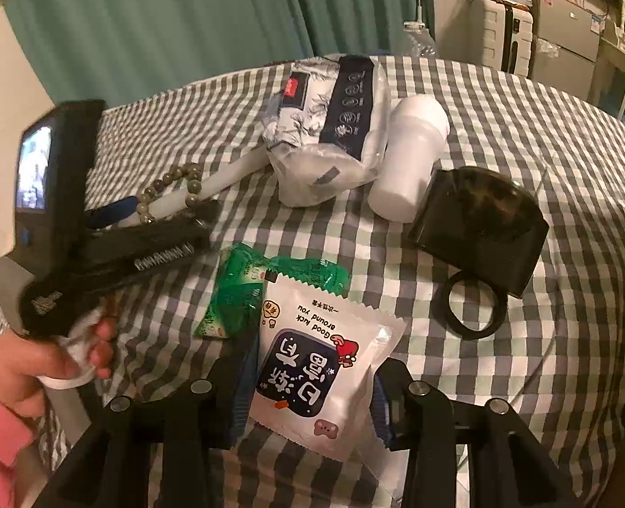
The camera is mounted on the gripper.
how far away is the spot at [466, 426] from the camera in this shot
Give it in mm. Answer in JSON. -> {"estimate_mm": 62}
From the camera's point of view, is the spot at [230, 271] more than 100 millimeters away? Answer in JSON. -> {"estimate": true}
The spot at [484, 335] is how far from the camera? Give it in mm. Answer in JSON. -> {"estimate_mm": 121}
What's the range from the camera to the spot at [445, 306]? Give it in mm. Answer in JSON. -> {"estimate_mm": 134}
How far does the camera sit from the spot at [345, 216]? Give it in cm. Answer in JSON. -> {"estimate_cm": 17.7}
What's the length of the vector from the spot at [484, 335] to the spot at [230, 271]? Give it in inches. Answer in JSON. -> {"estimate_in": 5.7}
